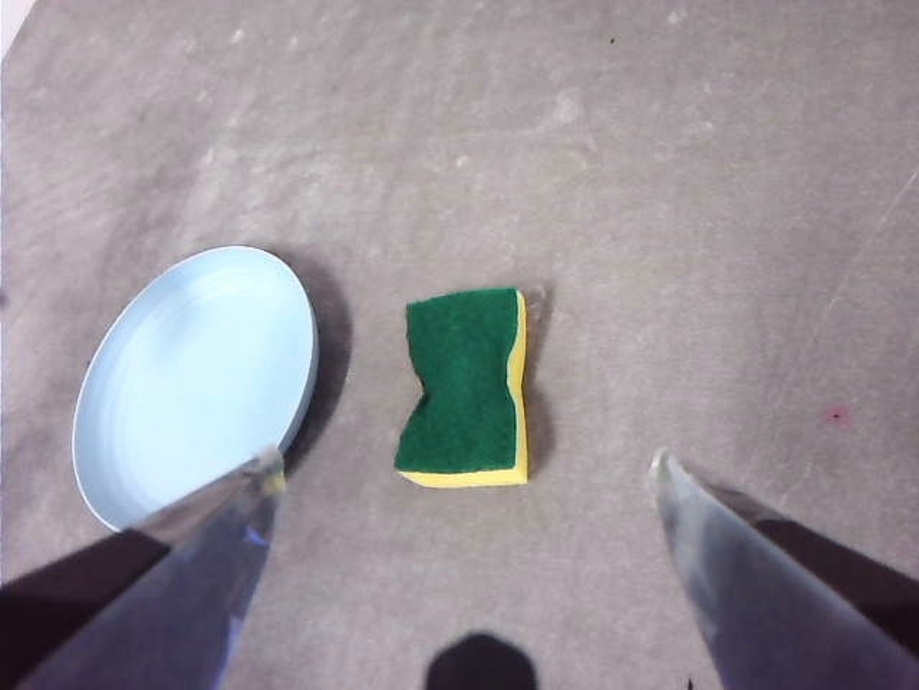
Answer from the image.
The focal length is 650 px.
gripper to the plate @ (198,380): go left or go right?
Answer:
left
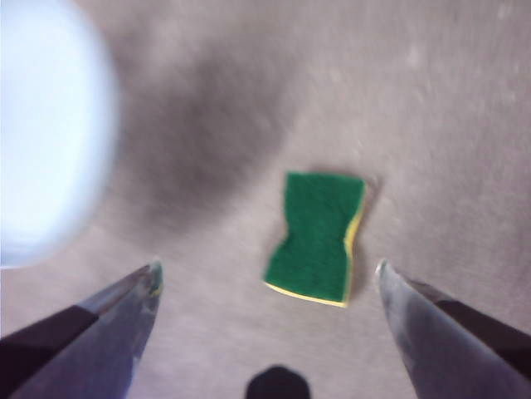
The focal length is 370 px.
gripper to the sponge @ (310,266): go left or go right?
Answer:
right
